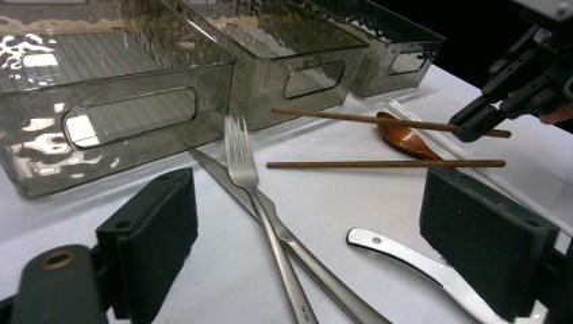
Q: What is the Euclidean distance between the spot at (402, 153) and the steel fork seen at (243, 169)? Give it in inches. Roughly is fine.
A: The distance from the spot at (402, 153) to the steel fork seen at (243, 169) is 7 in.
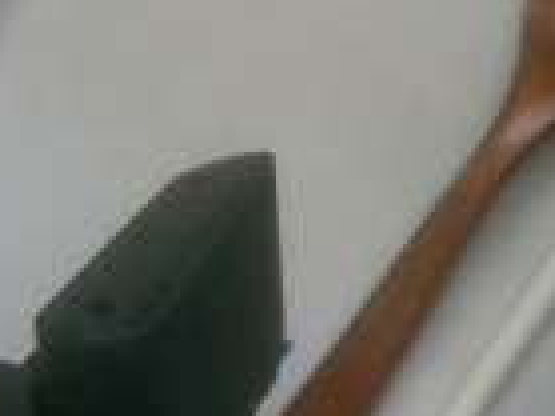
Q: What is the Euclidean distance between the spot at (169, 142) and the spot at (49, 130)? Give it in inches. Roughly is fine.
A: The distance from the spot at (169, 142) to the spot at (49, 130) is 1 in.
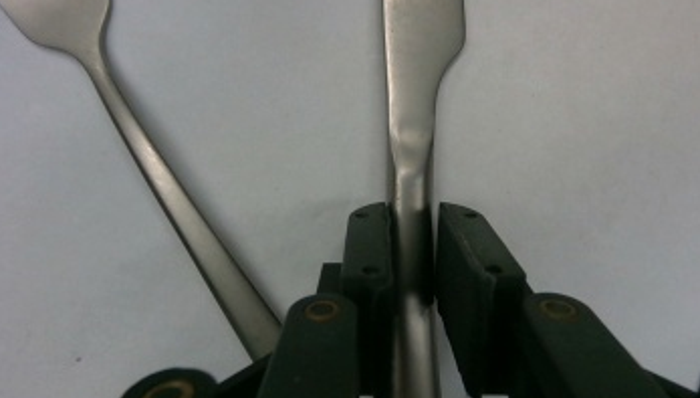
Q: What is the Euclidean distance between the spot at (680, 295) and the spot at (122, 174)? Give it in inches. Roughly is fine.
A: The distance from the spot at (680, 295) to the spot at (122, 174) is 6 in.
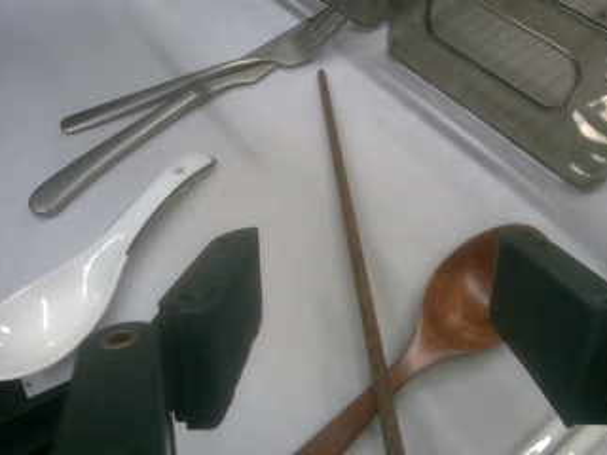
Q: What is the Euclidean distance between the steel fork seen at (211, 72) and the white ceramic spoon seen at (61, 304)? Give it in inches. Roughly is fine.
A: The distance from the steel fork seen at (211, 72) to the white ceramic spoon seen at (61, 304) is 6 in.
